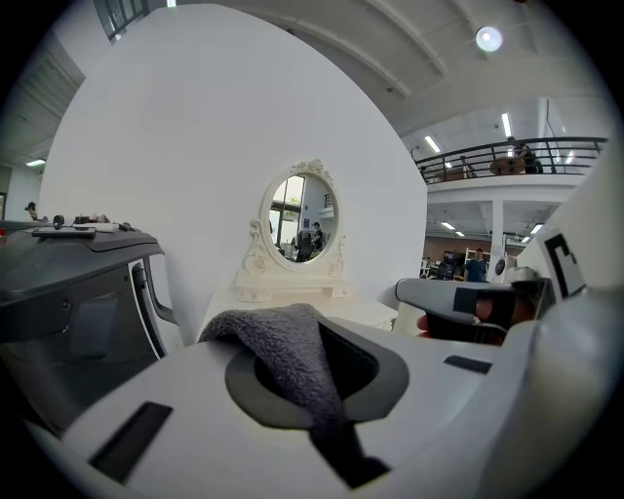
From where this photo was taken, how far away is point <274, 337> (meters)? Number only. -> 0.067
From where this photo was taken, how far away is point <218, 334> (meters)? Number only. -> 0.075
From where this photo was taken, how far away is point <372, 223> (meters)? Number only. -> 1.167
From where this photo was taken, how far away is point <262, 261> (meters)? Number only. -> 0.790
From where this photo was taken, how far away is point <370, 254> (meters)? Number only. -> 1.187
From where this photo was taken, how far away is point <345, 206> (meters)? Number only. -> 1.010
